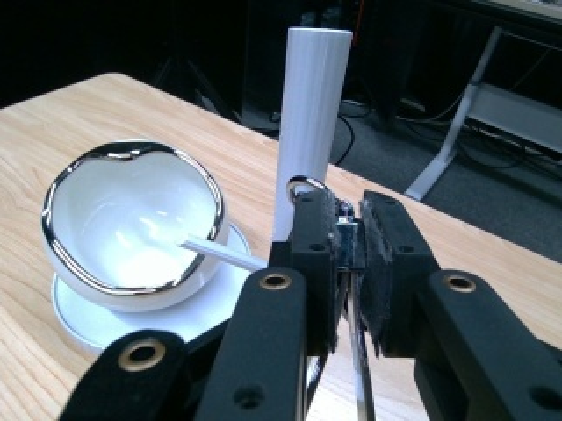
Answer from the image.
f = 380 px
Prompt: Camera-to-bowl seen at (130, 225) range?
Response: 0.348 meters

